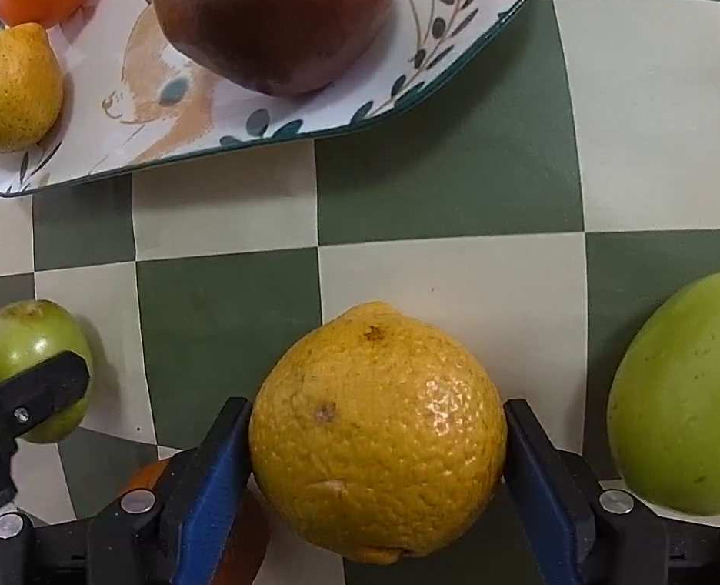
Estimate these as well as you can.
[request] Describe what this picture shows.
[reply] A gripper is closed around a yellow citrus fruit above a green and white checkered surface, with other fruit and part of a decorated plate nearby.
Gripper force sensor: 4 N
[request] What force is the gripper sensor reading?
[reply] 4 N
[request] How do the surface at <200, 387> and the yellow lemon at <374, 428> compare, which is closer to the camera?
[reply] Of the surface at <200, 387> and the yellow lemon at <374, 428>, the shallower in depth is the yellow lemon at <374, 428>.
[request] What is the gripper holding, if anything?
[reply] A yellow citrus fruit
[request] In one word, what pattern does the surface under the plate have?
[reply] Checkered
